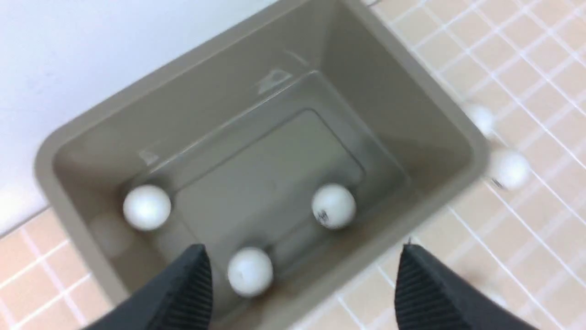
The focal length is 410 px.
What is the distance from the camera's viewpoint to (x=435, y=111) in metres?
0.344

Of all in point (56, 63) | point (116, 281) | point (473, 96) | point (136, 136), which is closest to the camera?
point (56, 63)

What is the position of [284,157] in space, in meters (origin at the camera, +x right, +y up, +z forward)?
(-0.011, 0.013, 0.412)

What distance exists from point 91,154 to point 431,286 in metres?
0.313

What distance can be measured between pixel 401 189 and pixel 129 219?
0.833 feet

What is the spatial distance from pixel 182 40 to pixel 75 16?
0.293ft

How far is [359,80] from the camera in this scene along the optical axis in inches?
15.78

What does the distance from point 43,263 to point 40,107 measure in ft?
0.528

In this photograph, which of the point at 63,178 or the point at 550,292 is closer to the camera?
the point at 63,178

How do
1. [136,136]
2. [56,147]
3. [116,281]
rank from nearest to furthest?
[116,281]
[56,147]
[136,136]

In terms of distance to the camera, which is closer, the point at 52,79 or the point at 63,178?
the point at 52,79

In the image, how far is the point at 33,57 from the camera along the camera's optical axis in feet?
0.817

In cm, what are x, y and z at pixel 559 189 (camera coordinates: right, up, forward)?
(26.5, -1.9, 41.7)

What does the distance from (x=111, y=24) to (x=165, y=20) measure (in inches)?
1.53

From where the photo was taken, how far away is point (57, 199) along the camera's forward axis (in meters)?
0.301

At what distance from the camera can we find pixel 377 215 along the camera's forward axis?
0.397 m

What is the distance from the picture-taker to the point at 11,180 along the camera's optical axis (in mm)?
335

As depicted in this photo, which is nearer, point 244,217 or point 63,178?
point 63,178

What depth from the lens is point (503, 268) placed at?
1.282 ft

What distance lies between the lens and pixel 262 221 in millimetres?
393

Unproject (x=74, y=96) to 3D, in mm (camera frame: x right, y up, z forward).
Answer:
(-160, 54, 303)

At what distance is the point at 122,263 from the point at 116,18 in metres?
0.172

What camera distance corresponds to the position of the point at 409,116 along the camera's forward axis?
373 millimetres
